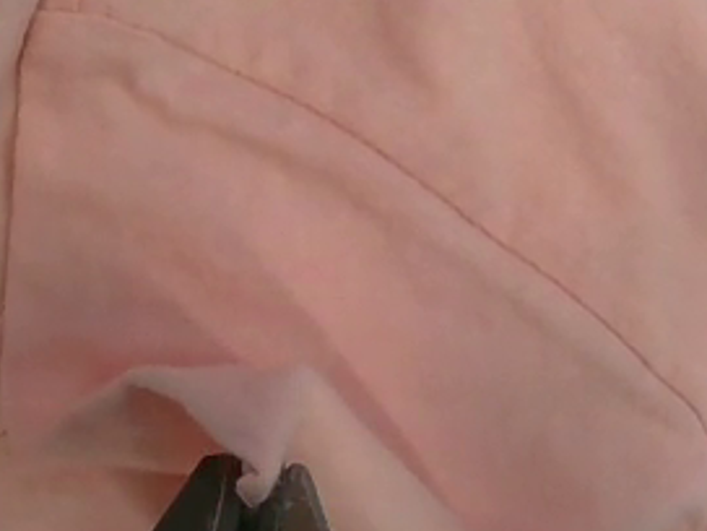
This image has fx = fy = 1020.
From the camera's viewpoint, the closer of the surface at column 295, row 443 and the surface at column 256, row 514 is the surface at column 256, row 514.
Straight-line distance, the surface at column 256, row 514 to the surface at column 531, row 227: 11.4 cm.
The surface at column 495, row 430 has a depth from the camera of 21.8 cm.
The surface at column 622, row 347 lies at a distance from the surface at column 495, row 430 of about 3.5 cm.
Depth comparison of the surface at column 531, row 227 and the surface at column 157, row 201: the farther is the surface at column 531, row 227.
Measured point to point, the surface at column 157, row 201 and the surface at column 295, row 443 are 5.1 cm apart.
The surface at column 622, row 347 lies at roughly 22.7 cm from the camera.
The surface at column 45, row 318 appears at a camera distance of 18.0 cm.
